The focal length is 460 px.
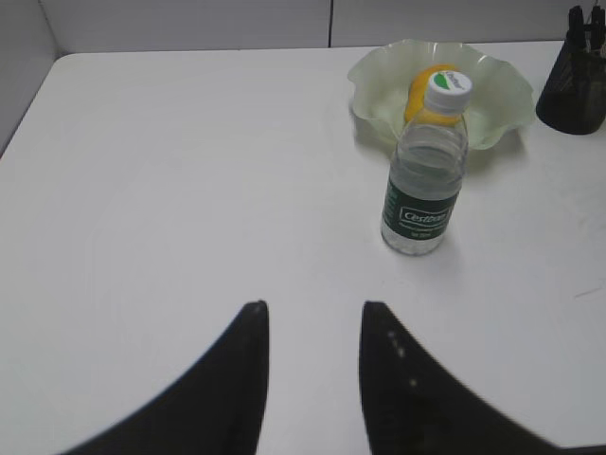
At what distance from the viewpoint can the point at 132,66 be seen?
2.147 feet

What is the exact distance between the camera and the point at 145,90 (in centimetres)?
61.5

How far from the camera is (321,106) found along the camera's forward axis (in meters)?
0.597

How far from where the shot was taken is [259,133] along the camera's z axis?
0.558m

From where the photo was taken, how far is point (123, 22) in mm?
651

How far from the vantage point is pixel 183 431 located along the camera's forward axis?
0.216 feet

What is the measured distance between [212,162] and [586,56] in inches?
16.60

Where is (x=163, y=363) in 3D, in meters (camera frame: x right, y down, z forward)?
(-0.107, 0.118, 0.361)

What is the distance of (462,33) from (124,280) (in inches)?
23.35

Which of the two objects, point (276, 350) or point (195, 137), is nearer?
point (276, 350)

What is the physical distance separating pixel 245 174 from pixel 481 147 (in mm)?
247

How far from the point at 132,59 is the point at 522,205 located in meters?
0.546

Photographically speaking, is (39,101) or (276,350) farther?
(39,101)

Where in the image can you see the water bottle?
(425, 171)

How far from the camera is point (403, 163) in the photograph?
0.370 meters

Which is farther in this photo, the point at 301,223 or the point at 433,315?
the point at 301,223

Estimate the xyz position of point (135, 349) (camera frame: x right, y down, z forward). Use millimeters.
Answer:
(-131, 109, 368)

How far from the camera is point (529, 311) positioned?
0.396 m
